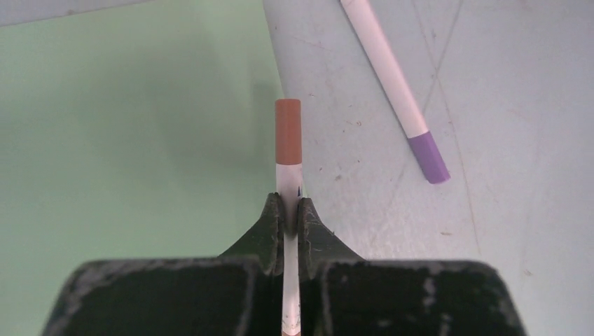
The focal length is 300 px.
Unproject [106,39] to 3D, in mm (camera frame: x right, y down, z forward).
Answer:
(-99, -67, 153)

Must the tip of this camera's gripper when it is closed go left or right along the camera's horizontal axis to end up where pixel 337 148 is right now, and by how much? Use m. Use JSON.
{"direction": "right", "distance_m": 0.023}

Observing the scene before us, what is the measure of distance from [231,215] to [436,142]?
12.6 cm

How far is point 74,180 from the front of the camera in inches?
6.11

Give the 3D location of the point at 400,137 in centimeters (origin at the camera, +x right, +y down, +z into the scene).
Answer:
(5.9, -1.8, 17.5)

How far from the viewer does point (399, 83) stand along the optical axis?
0.558 feet

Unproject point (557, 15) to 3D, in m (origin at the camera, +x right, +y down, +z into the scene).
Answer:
(0.158, -0.093, 0.182)

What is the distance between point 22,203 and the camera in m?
0.15

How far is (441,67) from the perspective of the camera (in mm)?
176

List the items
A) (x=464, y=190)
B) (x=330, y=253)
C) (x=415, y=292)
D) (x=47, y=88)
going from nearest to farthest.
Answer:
(x=415, y=292) < (x=330, y=253) < (x=47, y=88) < (x=464, y=190)

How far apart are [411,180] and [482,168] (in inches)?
1.84

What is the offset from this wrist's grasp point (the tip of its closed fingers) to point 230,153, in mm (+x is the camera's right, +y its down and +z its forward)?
(-36, -26, 14)

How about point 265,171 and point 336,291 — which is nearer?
point 336,291

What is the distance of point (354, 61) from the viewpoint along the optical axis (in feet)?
0.56

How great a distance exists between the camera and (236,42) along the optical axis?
16.1cm

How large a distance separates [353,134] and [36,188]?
170mm

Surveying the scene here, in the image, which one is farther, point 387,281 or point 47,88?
point 47,88

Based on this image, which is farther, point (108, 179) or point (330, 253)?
point (108, 179)

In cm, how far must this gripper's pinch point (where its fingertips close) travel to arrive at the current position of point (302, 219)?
3.7

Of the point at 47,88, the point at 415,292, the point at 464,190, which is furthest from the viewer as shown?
the point at 464,190

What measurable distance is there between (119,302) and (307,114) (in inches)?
5.73

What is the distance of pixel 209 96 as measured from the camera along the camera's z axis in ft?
0.53

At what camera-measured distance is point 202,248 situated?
0.16m

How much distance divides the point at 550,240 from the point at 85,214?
275 mm

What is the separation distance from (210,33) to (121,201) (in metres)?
0.10

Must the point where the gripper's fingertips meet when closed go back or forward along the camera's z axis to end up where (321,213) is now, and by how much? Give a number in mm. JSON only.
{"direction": "forward", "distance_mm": 23}

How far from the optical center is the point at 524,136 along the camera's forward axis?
0.604ft
